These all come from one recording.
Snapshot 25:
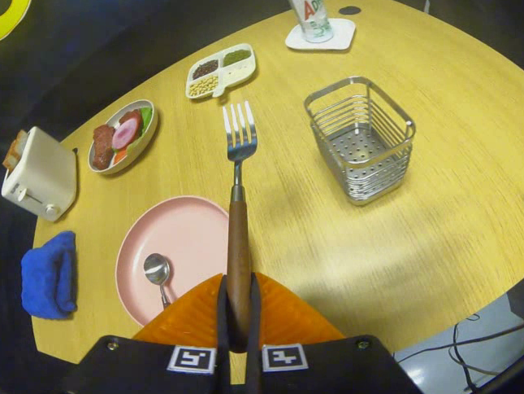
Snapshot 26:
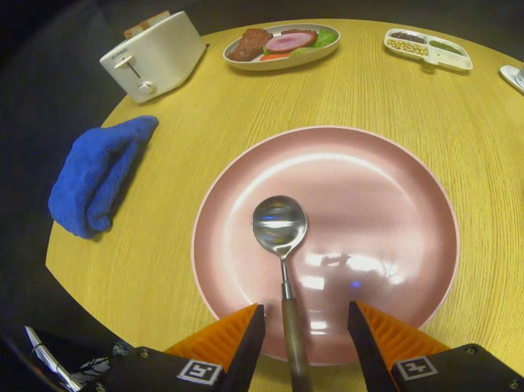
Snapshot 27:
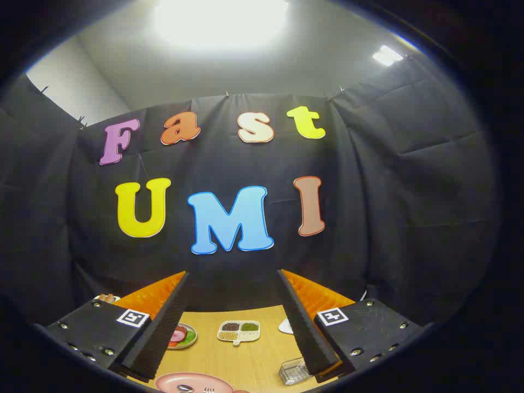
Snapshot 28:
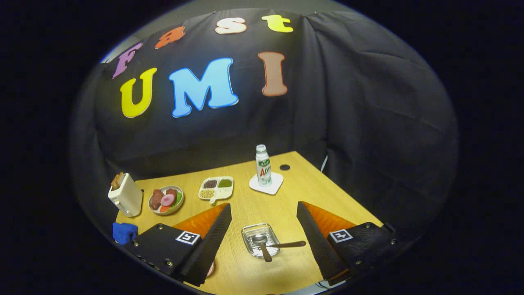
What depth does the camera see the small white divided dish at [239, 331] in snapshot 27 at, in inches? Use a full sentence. As far as I can tell, the small white divided dish at [239, 331] in snapshot 27 is 17.0 in from the camera.
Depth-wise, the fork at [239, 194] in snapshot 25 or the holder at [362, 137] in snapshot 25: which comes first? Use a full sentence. The nearer to the camera, of the fork at [239, 194] in snapshot 25 and the holder at [362, 137] in snapshot 25, is the fork.
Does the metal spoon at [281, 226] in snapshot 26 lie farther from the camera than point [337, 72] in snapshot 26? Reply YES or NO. NO
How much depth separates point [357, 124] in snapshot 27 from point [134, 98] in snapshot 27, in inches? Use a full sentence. With point [357, 124] in snapshot 27 set to zero depth, point [134, 98] in snapshot 27 sits at 17.4 in.
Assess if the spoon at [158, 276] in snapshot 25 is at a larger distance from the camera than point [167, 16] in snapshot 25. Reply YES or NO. NO
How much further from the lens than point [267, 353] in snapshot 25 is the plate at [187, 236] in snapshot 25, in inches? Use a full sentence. The additional distance from the camera to the plate at [187, 236] in snapshot 25, beyond point [267, 353] in snapshot 25, is 9.9 in.
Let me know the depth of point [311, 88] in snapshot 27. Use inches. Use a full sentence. Point [311, 88] in snapshot 27 has a depth from the camera of 58.7 in.
